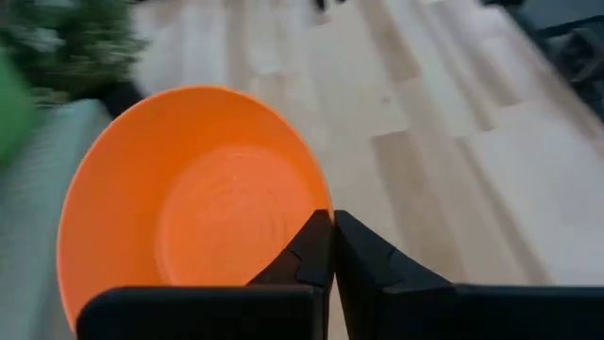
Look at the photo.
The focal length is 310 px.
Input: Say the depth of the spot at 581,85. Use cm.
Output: Roughly 32.9cm.
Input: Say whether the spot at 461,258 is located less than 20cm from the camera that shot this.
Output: No.
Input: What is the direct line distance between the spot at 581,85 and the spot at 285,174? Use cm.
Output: Roughly 37.6cm.
